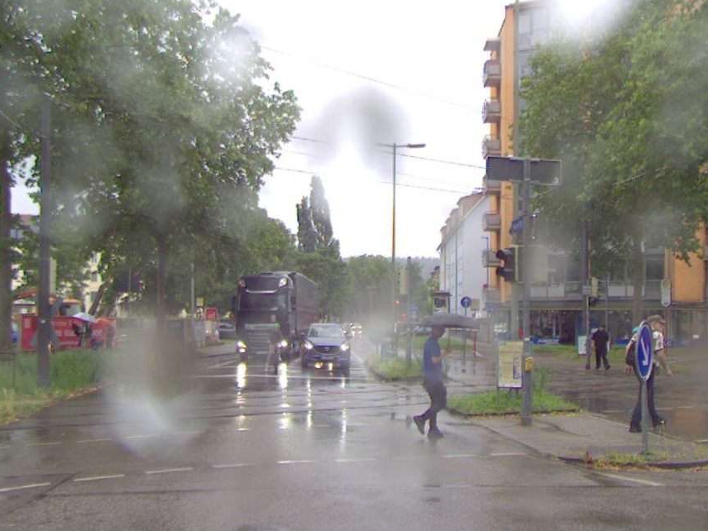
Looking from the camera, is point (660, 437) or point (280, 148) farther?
point (280, 148)

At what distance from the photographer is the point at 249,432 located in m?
11.4

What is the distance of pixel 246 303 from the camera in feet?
121

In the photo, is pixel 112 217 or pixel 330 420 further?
pixel 112 217

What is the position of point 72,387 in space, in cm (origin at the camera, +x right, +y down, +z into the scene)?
(-677, 282, 1929)

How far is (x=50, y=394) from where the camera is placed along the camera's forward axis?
56.4ft

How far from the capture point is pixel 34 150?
22.9 m

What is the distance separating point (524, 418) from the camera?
1334 cm

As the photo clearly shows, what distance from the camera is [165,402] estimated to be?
16425 millimetres

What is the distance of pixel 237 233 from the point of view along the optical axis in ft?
111

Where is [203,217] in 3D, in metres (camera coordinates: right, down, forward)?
(-6.67, -2.04, 36.00)

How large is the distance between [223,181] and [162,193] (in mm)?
6635

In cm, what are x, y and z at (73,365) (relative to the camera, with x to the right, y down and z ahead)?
(-704, 242, 2012)

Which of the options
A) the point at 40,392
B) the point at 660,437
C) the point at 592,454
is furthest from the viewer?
the point at 40,392

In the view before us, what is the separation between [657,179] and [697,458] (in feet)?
52.5

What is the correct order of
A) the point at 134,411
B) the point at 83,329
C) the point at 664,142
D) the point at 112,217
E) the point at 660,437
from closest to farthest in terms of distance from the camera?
the point at 660,437, the point at 134,411, the point at 664,142, the point at 83,329, the point at 112,217

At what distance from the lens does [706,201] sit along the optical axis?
38355 mm

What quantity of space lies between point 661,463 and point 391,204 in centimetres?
2247

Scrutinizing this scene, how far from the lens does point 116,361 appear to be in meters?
26.9

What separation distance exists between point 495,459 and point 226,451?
26.0ft

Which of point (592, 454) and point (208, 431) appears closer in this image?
point (592, 454)

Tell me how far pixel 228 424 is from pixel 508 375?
6.07 m

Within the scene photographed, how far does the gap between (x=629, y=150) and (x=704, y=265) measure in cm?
3855
